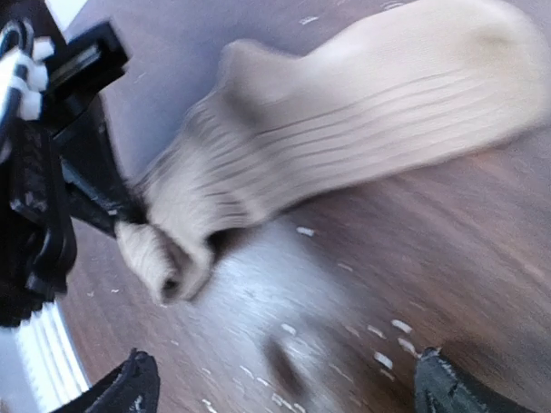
Operator: From the camera's point of view, is the spot at pixel (x=461, y=308) more than 5.3 cm away? Format: JSON
Robot: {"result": true}
Operator: From the camera's point of view, is the spot at pixel (x=448, y=348) more than 20 cm away? Format: JSON
Robot: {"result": false}
Operator: From the camera's point of view, is the spot at pixel (x=433, y=145) more than 20 cm away? Format: JSON
Robot: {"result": false}
Operator: From the camera's point of view, is the spot at pixel (x=231, y=110) more than 30 cm away? Format: JSON
Robot: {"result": false}
Operator: From the camera's point of view, is the spot at pixel (x=489, y=152) more than 4 cm away? Format: JSON
Robot: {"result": true}
Operator: From the camera's point of view, is the spot at pixel (x=257, y=245) more than 6 cm away? Format: JSON
Robot: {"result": true}
Operator: what depth is the spot at pixel (x=467, y=106) at
(in cm) Format: JSON
Robot: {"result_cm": 11}
Operator: Please determine how far apart the spot at pixel (x=461, y=308) and the spot at pixel (x=231, y=110) are. (in cm) Format: JSON
Robot: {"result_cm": 14}
